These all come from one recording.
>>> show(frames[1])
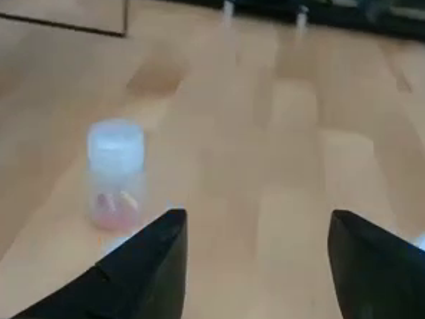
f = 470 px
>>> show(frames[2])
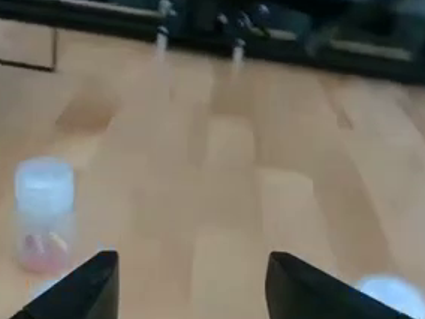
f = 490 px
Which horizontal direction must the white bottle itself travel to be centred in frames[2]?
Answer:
right
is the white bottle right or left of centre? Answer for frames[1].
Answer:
left
